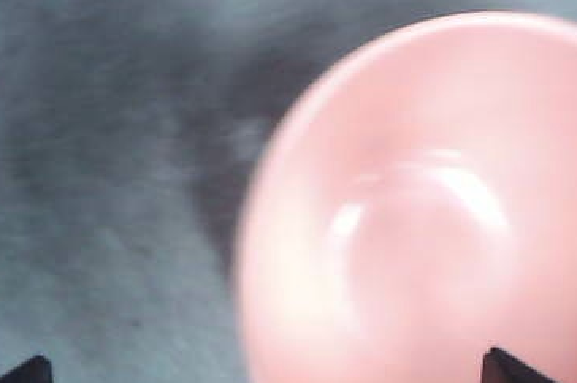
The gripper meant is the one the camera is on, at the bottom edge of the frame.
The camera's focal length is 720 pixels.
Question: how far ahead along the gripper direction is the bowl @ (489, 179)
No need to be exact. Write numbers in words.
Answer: Four inches

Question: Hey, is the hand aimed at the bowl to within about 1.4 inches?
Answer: No

